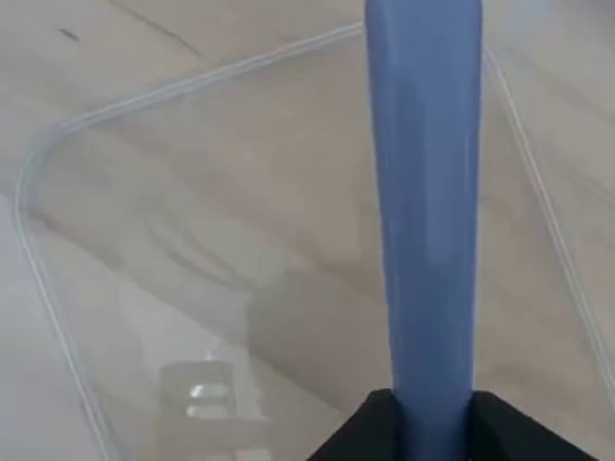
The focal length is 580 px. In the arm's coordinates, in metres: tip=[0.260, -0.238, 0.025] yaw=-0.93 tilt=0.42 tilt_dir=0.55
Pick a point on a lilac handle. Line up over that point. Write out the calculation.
Lilac handle: pixel (423, 204)
Spot straight below the gripper: (443, 411)
Gap right in the picture ≈ -0.006 m
Gap up in the picture ≈ 0.032 m
Picture right, in the arm's axes = (cos(yaw), sin(yaw)) = (cos(-0.93), sin(-0.93)) = (0.598, -0.802)
Picture up, in the arm's axes = (-sin(yaw), cos(yaw)) = (0.802, 0.598)
Move = gap right · picture right + gap up · picture up = -0.006 · (0.598, -0.802) + 0.032 · (0.802, 0.598) = (0.022, 0.024) m
Goal = tip + move = (0.260, -0.238) + (0.022, 0.024) = (0.282, -0.214) m
Length of the move = √(0.022² + 0.024²) = 0.033 m
Already lined up (within 0.02 m)? 0.033 ≥ 0.02, so no
